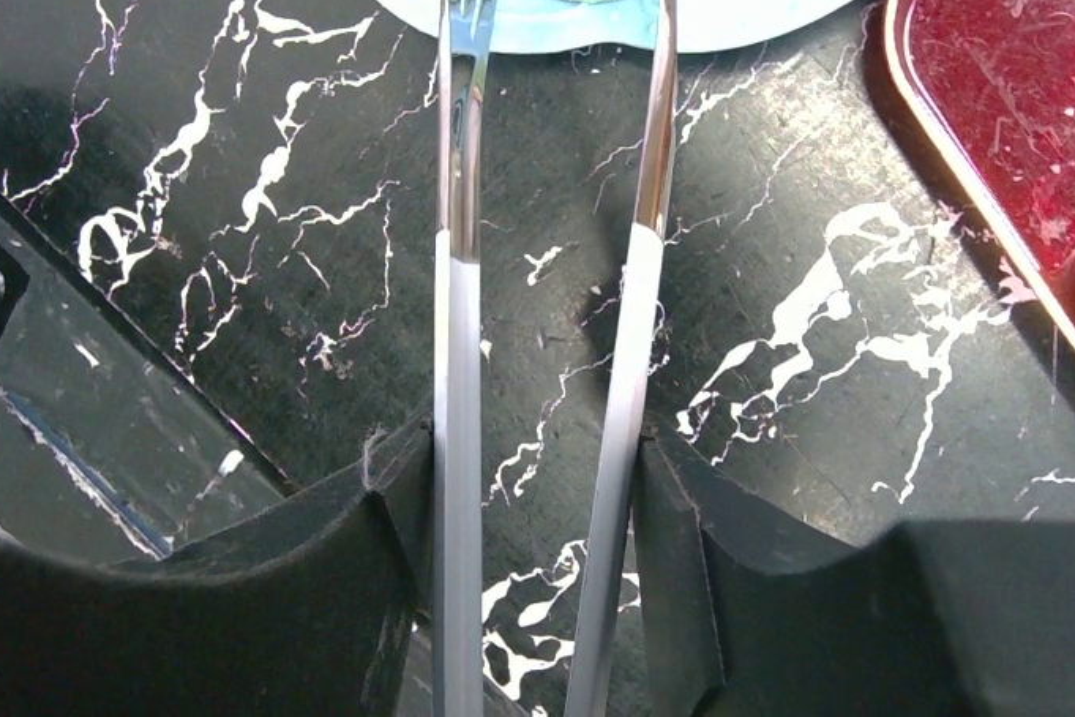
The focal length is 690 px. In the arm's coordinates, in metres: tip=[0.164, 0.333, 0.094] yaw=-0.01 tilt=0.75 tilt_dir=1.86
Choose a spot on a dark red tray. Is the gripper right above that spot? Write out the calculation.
Dark red tray: pixel (1066, 57)
Going straight down, the gripper lands at: (608, 361)
Gap right in the image ≈ 0.121 m
Gap up in the image ≈ 0.086 m
Image right, in the arm's axes = (cos(yaw), sin(yaw)) = (cos(-0.01), sin(-0.01)) = (1.000, -0.010)
Image up, in the arm's axes = (-sin(yaw), cos(yaw)) = (0.010, 1.000)
Move = gap right × image right + gap up × image up = 0.121 × (1.000, -0.010) + 0.086 × (0.010, 1.000) = (0.122, 0.085) m
Target = tip + move = (0.164, 0.333) + (0.122, 0.085) = (0.286, 0.418) m
Distance to move = √(0.122² + 0.085²) = 0.149 m
Lined up (within 0.02 m)? 0.149 ≥ 0.02, so no
